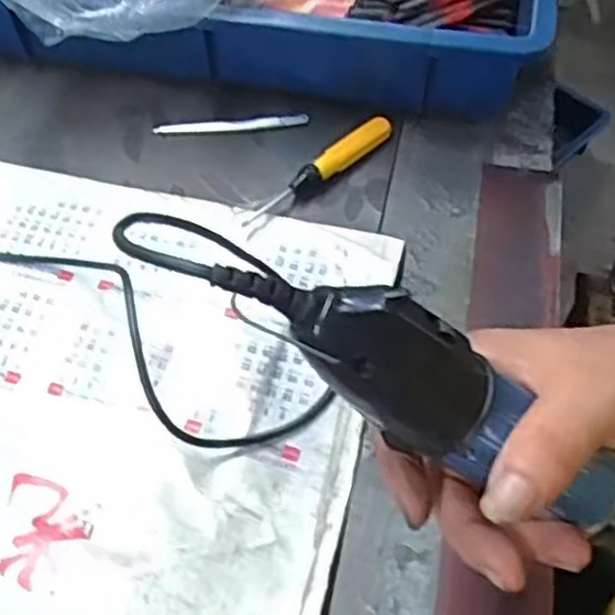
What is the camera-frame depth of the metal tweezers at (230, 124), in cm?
53.3
